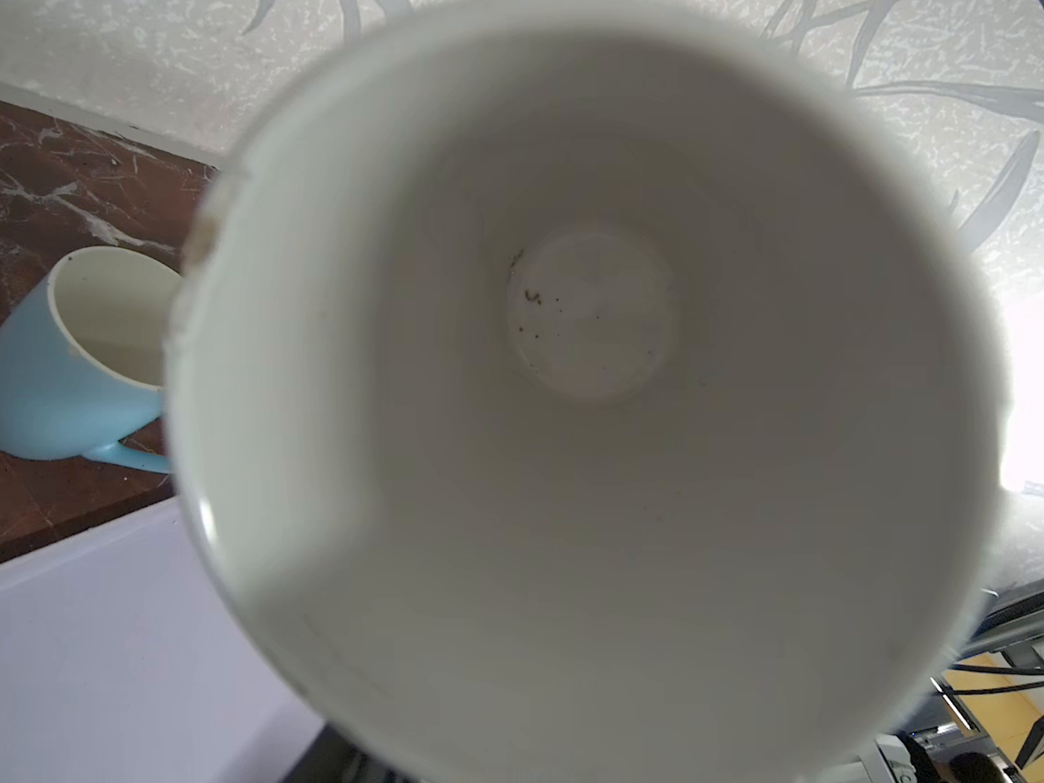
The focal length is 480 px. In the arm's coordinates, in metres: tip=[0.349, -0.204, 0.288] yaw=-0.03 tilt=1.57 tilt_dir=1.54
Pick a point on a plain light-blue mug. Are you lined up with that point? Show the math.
Plain light-blue mug: pixel (65, 362)
Spot straight below the gripper: below the picture
Error right in the picture ~ -0.113 m
Error up in the picture ~ 0.136 m
Picture right, in the arm's axes = (cos(yaw), sin(yaw)) = (cos(-0.03), sin(-0.03)) = (1.000, -0.030)
Picture up, in the arm's axes = (-sin(yaw), cos(yaw)) = (0.030, 1.000)
Move = error right * picture right + error up * picture up = -0.113 * (1.000, -0.030) + 0.136 * (0.030, 1.000) = (-0.109, 0.139) m
Goal = tip + move = (0.349, -0.204) + (-0.109, 0.139) = (0.240, -0.065) m
Length of the move = sqrt((-0.109)**2 + 0.139**2) = 0.177 m
Lined up (within 0.02 m)? 0.177 >= 0.02, so no
